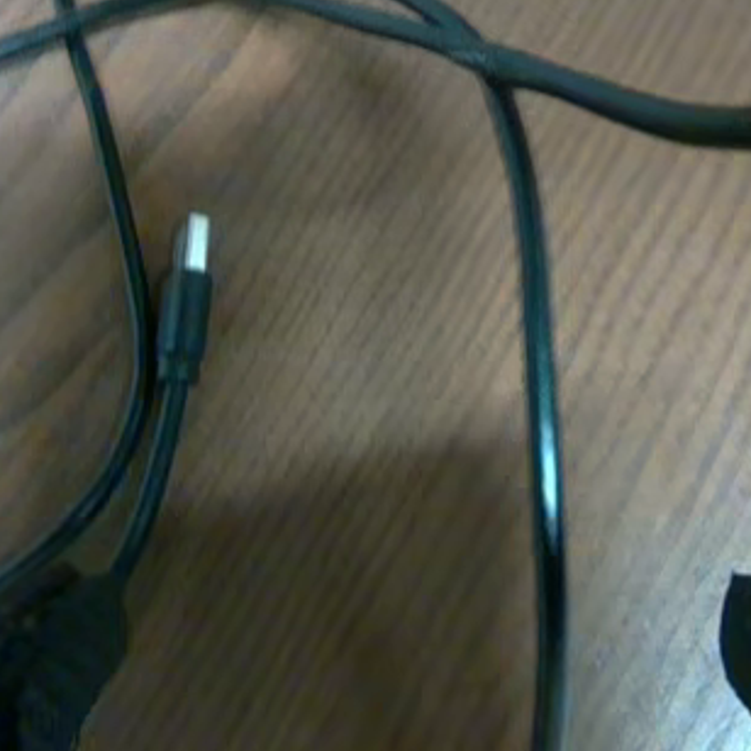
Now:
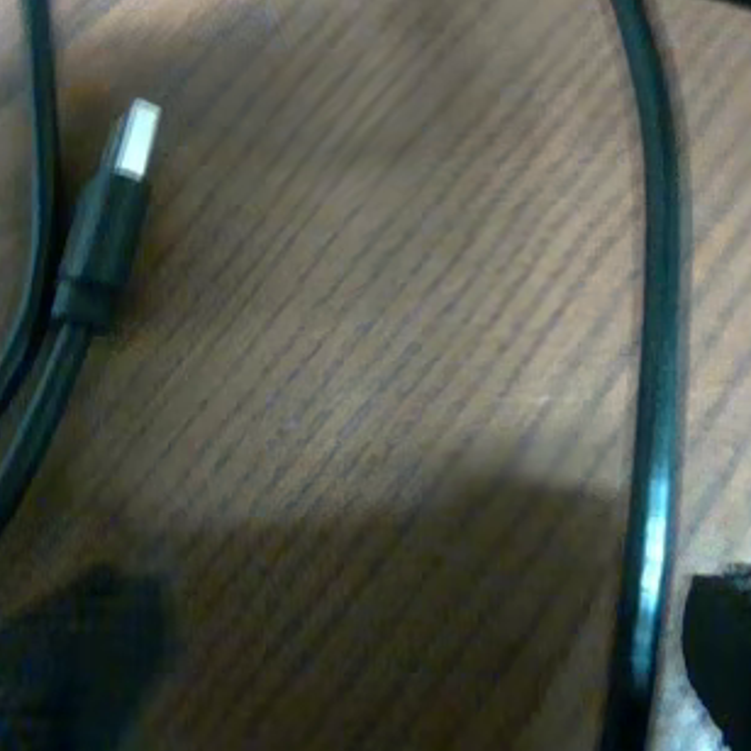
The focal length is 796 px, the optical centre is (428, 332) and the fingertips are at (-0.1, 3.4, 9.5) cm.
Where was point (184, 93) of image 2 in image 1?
[225, 195]
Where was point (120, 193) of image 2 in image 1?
[191, 284]
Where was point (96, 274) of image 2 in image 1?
[183, 345]
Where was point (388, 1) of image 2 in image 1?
[355, 106]
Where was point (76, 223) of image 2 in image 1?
[163, 310]
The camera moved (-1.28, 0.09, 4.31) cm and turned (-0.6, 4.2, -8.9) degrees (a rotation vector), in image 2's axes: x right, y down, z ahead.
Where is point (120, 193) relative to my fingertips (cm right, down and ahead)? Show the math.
In image 1: (191, 284)
Lens distortion: small
Without the rotation = (191, 284) rotated by (0.6, -4.2, 8.9) degrees = (137, 233)
Parallax in y = 233 - 193 = 40 px
Pixels from centre = 233 - 332 = -99 px
Depth = (focal length * move down - pixels from centre * move ahead) / parallax = (796 * 0.09 - (-99) * 4.31) / 40 = (71.64 - (-426.69)) / 40 = 498.33 / 40 = 12.5 cm
Right of the camera = (x - centre x) * depth / focal length = (120 - 428) * 12.5 / 796 = -4.8 cm
Down from the camera = (y - centre y) * depth / focal length = (193 - 332) * 12.5 / 796 = -2.2 cm
Offset = (right, down, depth) - fingertips = (-4.8, -2.2, 12.5) - (-0.1, 3.4, 9.5) = (-4.7, -5.6, 3.0) cm
If I closed now, would that point be between the fingertips? no
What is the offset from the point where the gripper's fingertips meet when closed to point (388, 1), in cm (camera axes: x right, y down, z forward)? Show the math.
In image 1: (355, 106)
Lens distortion: small
Without the rotation = (355, 106) rotated by (0.6, -4.2, 8.9) degrees = (333, 82)
Parallax in y = 82 - 1 = 81 px
Pixels from centre = 82 - 332 = -250 px
Depth = (focal length * move down - pixels from centre * move ahead) / parallax = (796 * 0.09 - (-250) * 4.31) / 81 = (71.64 - (-1077.5)) / 81 = 1149.14 / 81 = 14.2 cm
Right of the camera = (x - centre x) * depth / focal length = (388 - 428) * 14.2 / 796 = -0.7 cm
Down from the camera = (y - centre y) * depth / focal length = (1 - 332) * 14.2 / 796 = -5.9 cm
Offset = (right, down, depth) - fingertips = (-0.7, -5.9, 14.2) - (-0.1, 3.4, 9.5) = (-0.6, -9.3, 4.7) cm
If I closed now, would that point be between the fingertips? no
